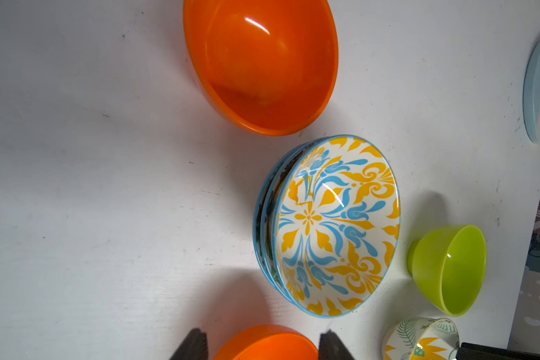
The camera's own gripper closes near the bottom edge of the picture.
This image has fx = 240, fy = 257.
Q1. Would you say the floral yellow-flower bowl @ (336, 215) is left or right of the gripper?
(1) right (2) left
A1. 1

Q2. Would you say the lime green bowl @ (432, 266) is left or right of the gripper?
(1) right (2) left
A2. 1

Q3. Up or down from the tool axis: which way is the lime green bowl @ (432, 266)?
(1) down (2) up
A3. 1

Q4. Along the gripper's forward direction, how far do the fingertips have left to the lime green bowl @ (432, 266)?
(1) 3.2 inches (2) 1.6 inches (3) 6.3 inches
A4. 3

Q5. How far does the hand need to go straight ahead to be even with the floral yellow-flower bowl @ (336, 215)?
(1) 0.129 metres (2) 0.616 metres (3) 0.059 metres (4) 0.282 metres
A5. 1

